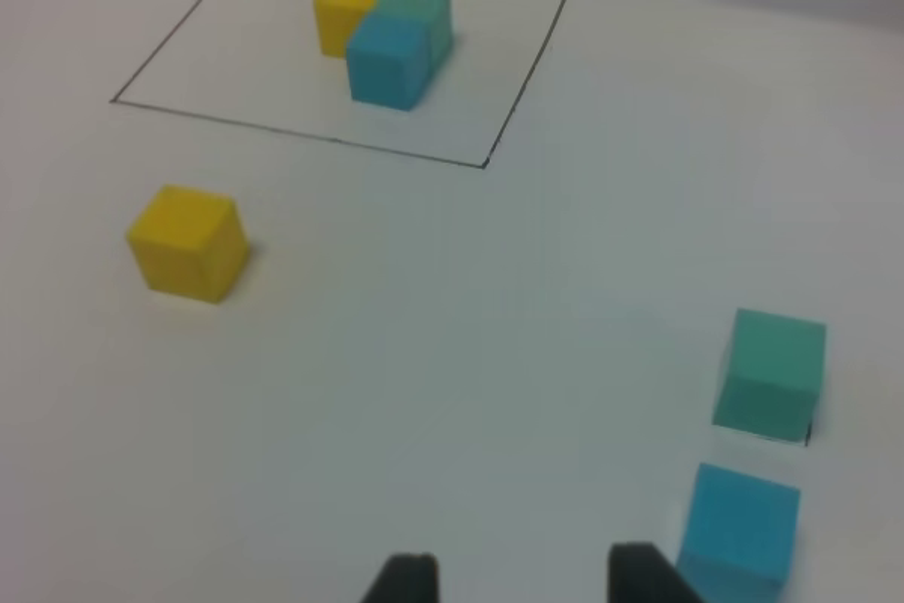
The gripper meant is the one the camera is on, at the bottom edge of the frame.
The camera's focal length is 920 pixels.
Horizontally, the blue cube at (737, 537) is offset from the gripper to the right.
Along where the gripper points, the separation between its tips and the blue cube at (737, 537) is 18 centimetres.
